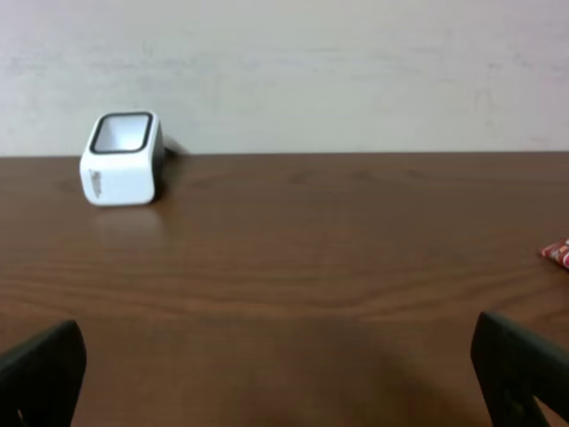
Prompt: Is pixel <148, 115> or pixel <215, 352> the nearer one?
A. pixel <215, 352> B. pixel <148, 115>
Response: A

Prompt: distance camera pixel <392, 316>
A. 0.326 m B. 0.215 m C. 0.495 m
Response: A

Prompt: Is pixel <235, 327> nearer than 0.2 m to the camera or not?
A. No B. Yes
Response: A

Prompt: What distance is pixel <93, 336> from the camera at?
A. 0.548 m B. 0.306 m
Response: B

Prompt: depth from camera for pixel <273, 119>
A. 1.159 m B. 0.586 m C. 0.296 m
Response: B

Prompt: How far apart are pixel <392, 316> and pixel <456, 131> in real space, point to point?
A. 0.392 m B. 0.696 m
Response: A

Prompt: how far pixel <273, 119> from pixel <235, 327>
A. 3.233 m B. 0.750 m C. 0.361 m D. 1.557 m
Response: C

